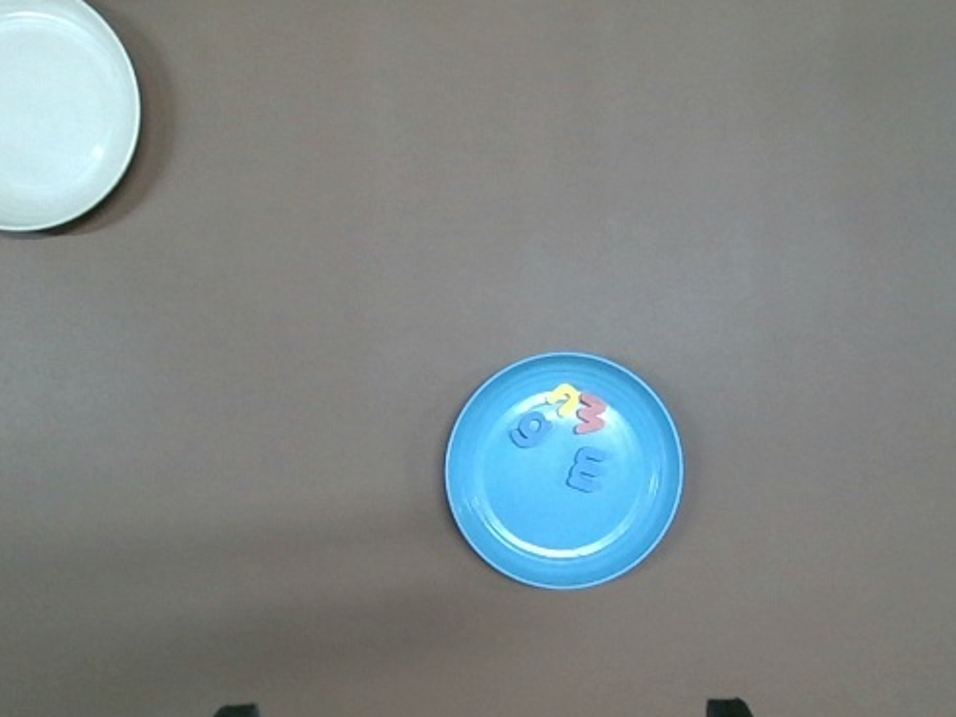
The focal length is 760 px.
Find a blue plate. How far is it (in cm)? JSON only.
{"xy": [513, 532], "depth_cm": 64.3}
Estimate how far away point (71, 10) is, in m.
0.596
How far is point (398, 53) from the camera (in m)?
0.626
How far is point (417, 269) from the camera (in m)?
0.636
